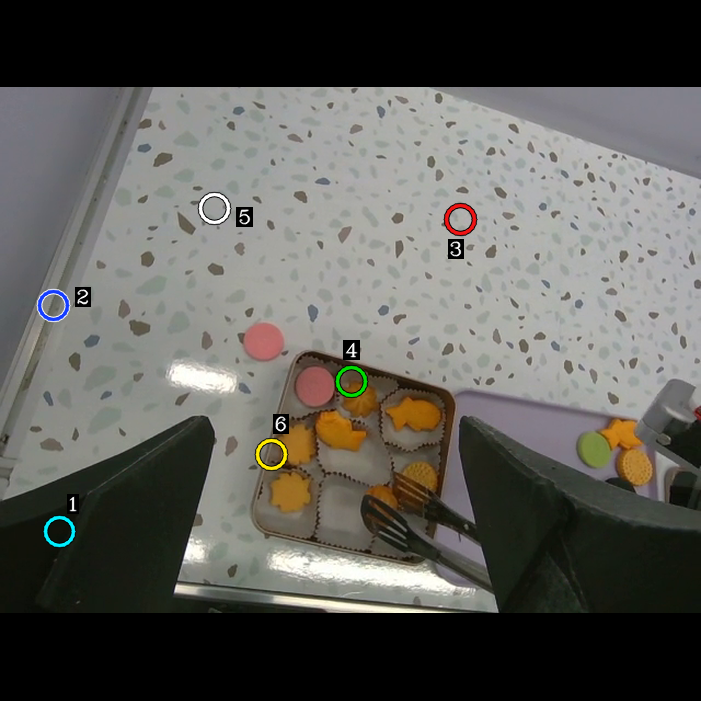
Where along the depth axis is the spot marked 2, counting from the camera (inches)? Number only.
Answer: 18
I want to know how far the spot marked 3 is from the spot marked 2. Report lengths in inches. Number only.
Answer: 20
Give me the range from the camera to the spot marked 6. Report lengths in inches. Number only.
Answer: 18
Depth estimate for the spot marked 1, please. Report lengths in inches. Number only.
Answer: 3
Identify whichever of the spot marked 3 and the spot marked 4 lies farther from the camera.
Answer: spot marked 3
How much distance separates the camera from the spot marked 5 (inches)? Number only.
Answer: 20
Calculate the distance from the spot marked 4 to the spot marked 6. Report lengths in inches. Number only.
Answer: 5
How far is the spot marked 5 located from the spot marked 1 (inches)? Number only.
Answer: 20
